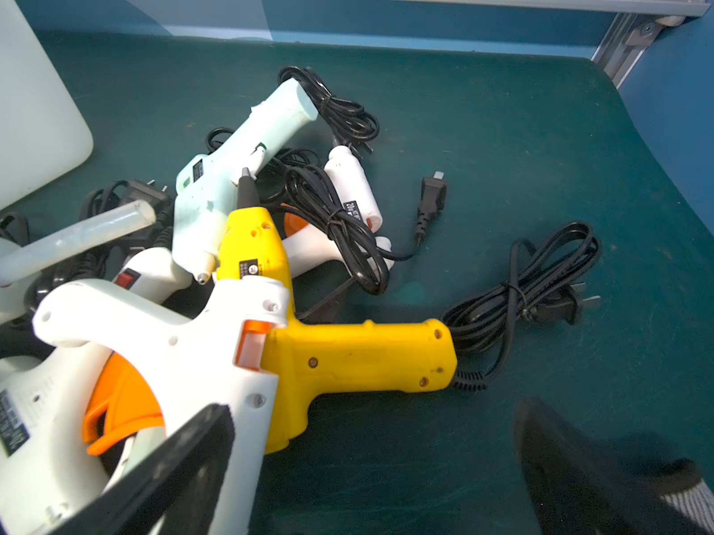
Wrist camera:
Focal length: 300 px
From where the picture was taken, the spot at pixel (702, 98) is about 24 cm away.
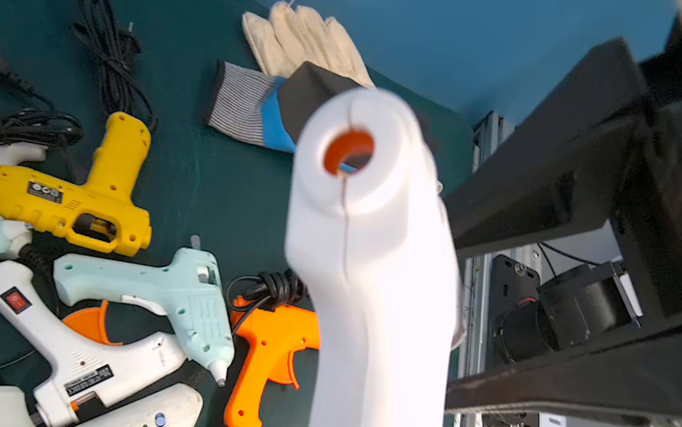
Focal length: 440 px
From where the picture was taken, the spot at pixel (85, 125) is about 39 cm away.
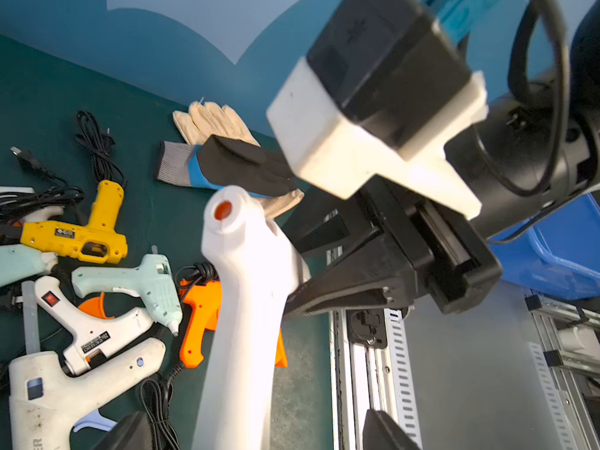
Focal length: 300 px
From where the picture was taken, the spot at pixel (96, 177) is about 39 cm away.
